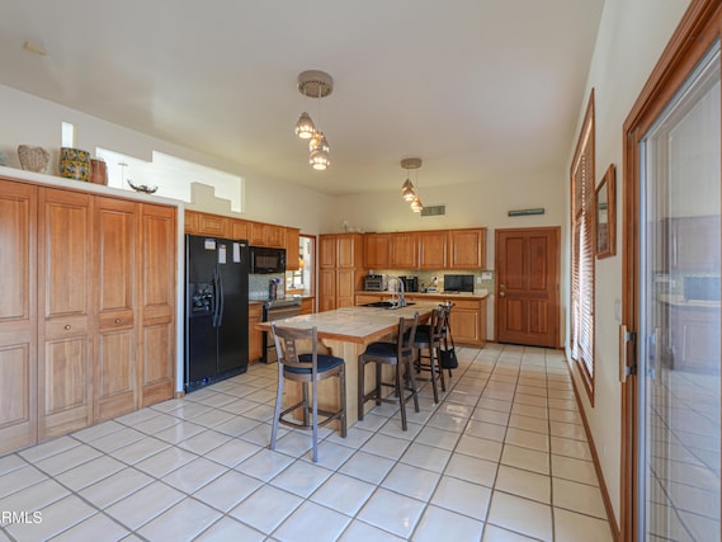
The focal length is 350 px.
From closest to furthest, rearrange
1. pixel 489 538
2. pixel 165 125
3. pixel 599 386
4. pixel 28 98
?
pixel 489 538 → pixel 599 386 → pixel 28 98 → pixel 165 125

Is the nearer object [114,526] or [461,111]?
[114,526]

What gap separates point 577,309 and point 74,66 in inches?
209

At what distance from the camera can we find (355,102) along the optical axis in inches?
133

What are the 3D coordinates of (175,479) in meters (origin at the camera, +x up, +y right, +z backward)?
(-1.38, -1.23, -2.33)

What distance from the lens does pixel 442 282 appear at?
7071 mm

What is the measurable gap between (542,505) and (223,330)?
3.59 metres

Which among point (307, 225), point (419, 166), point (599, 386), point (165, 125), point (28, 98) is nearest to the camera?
point (599, 386)

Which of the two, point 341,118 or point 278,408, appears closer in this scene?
point 278,408

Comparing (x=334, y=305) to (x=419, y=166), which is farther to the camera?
(x=334, y=305)

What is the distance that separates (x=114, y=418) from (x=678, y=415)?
403cm

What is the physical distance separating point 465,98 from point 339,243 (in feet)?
14.2

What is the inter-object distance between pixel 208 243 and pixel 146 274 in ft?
2.62

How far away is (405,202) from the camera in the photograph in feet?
23.9

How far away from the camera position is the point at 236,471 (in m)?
2.42

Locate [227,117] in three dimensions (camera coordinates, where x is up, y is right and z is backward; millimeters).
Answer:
(1636, -1420, -3728)

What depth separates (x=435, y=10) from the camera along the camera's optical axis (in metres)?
2.21

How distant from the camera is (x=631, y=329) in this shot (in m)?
1.59

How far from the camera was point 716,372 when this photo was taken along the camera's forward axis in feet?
3.05

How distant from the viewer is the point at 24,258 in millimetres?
2688

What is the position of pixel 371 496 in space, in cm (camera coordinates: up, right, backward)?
(-139, 6, -217)

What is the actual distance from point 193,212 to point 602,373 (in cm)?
448

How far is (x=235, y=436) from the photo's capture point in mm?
2934
